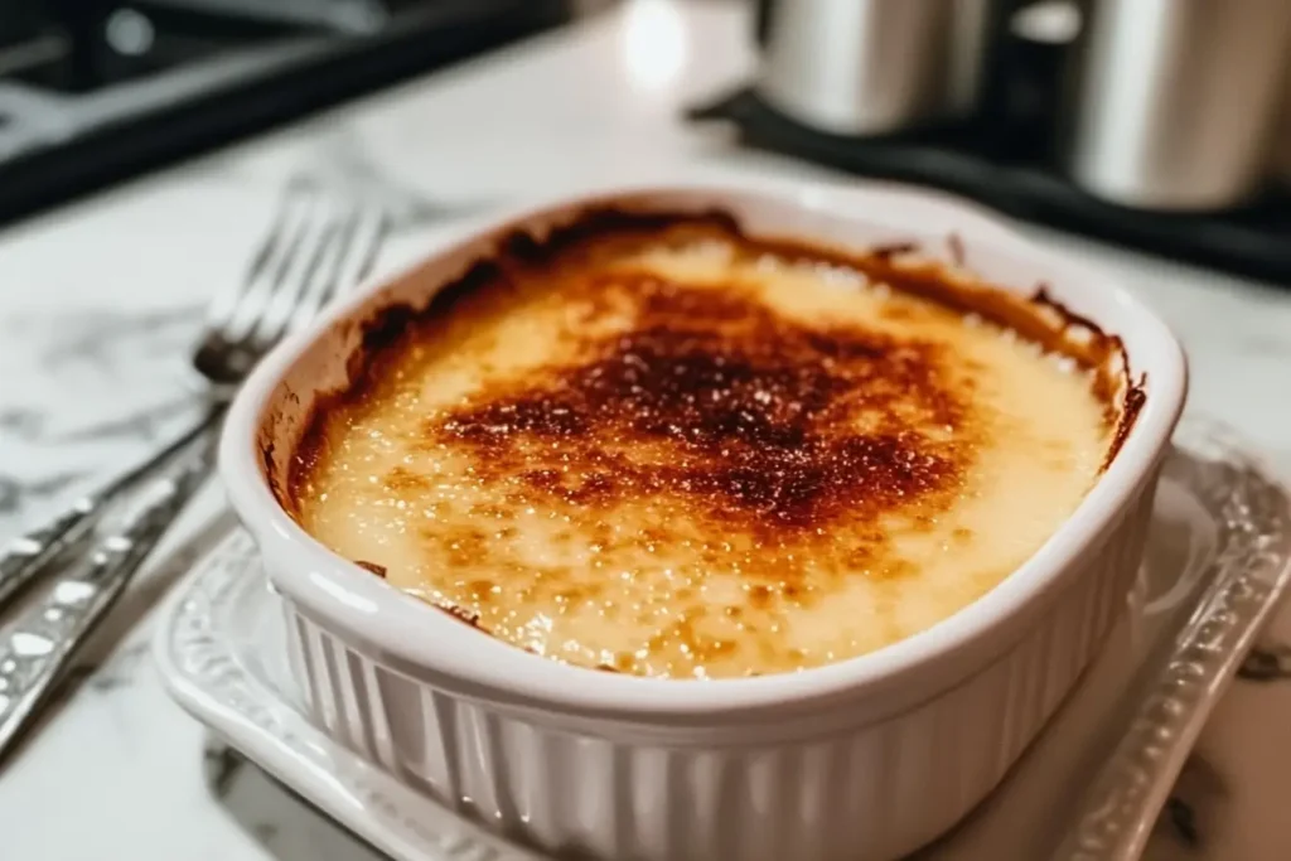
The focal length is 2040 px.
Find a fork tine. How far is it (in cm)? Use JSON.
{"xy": [272, 272], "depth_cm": 42.5}
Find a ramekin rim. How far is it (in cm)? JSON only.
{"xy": [646, 693], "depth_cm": 26.8}
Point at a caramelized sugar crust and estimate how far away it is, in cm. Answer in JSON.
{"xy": [691, 450], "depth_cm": 34.1}
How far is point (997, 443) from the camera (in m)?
0.343
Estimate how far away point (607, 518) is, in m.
0.322
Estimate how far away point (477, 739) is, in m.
0.283
